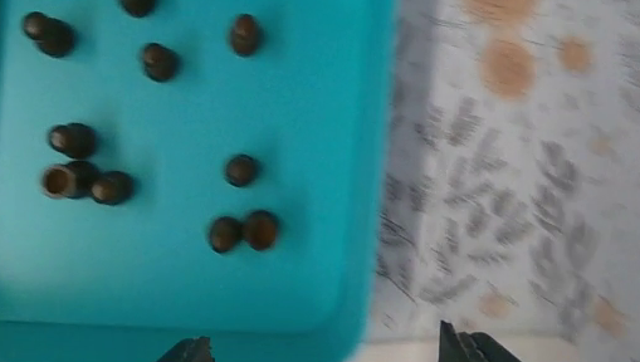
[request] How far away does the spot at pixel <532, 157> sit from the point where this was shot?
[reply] 0.270 meters
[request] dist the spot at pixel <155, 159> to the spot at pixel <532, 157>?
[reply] 0.183 meters
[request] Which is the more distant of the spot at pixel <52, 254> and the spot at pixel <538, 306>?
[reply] the spot at pixel <538, 306>
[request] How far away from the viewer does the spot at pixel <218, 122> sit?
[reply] 0.244 meters
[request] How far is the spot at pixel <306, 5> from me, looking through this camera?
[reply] 0.248 meters
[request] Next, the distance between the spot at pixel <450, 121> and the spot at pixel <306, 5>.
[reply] 0.088 meters
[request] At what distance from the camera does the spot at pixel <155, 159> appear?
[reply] 0.240 meters
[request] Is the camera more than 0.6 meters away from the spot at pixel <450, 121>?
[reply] no
